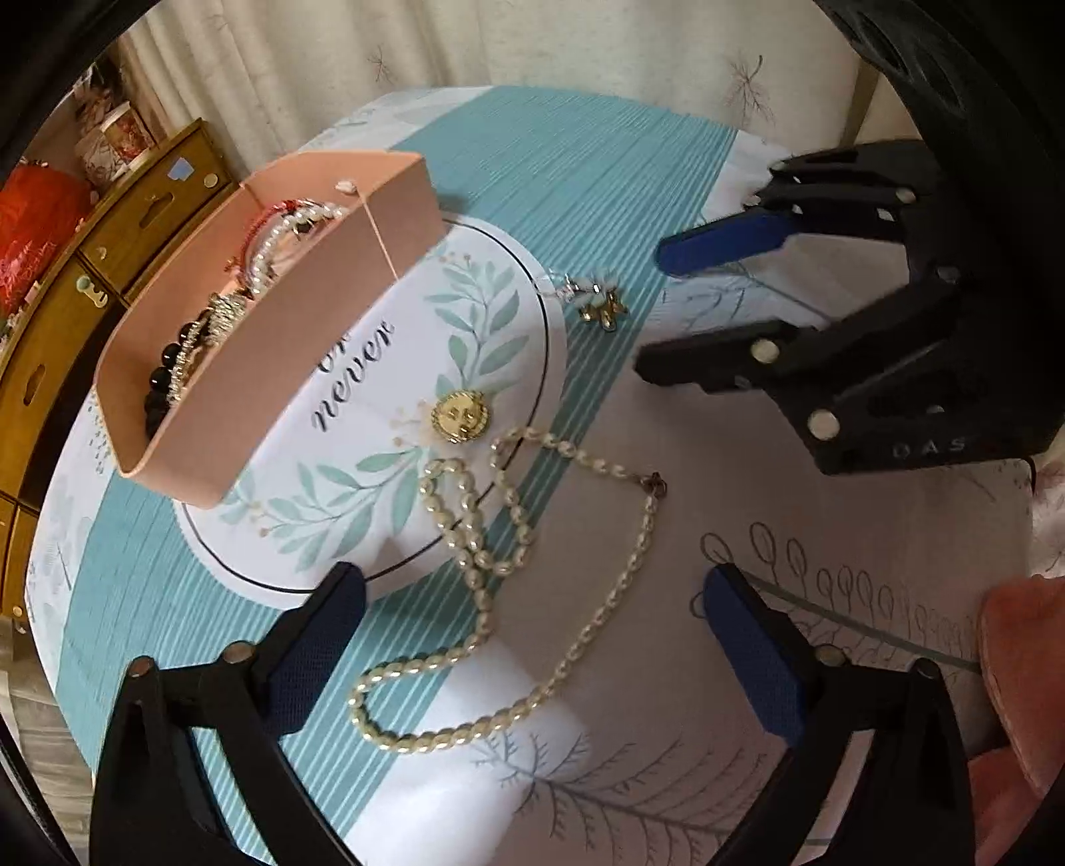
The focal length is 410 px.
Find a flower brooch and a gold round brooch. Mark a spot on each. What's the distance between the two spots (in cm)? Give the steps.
Flower brooch: at (595, 300), depth ~ 15.6 cm
Gold round brooch: at (460, 417), depth ~ 13.6 cm
Offset in the image plane ~ 7.0 cm
Depth offset = 15.6 - 13.6 = 2.0 cm
Distance = sqrt(offset in the image plane**2 + depth offset**2) = sqrt(7.0**2 + 2.0**2) = 7.3 cm
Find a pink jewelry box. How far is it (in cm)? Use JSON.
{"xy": [279, 347], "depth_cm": 13.3}
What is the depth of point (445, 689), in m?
0.11
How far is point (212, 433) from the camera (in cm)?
12.0
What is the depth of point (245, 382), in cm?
12.5
